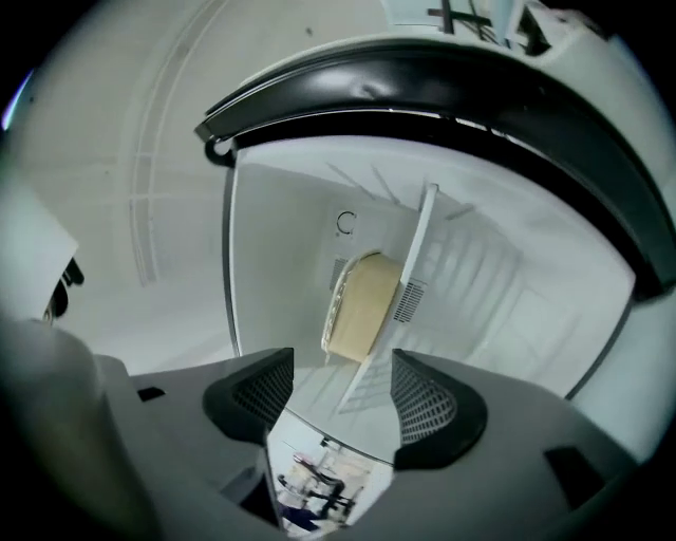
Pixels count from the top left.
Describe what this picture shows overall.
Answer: A wide-angle view from above a gripper looks into a white, box-like compartment split by a thin upright divider. A tan object with a pale edge rests beside the divider, and a thick black band curves along the top of the compartment. The gripper's two grey fingers with dark textured pads reach in from the bottom, with pale surfaces around the edges.
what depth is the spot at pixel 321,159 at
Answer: about 115mm
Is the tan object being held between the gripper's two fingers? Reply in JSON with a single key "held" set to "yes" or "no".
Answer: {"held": "no"}
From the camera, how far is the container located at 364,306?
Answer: about 131mm
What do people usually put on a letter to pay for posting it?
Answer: A postage stamp
